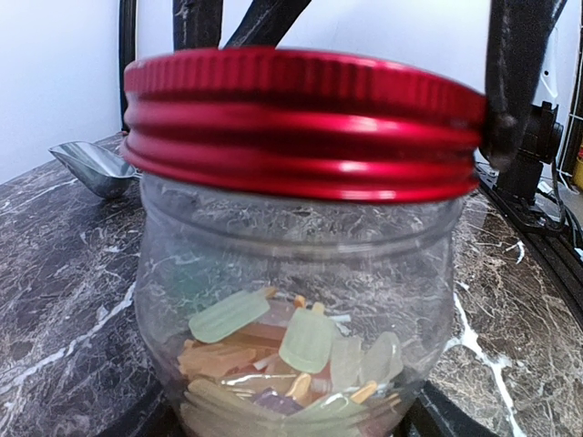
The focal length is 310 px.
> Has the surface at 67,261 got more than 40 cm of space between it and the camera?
No.
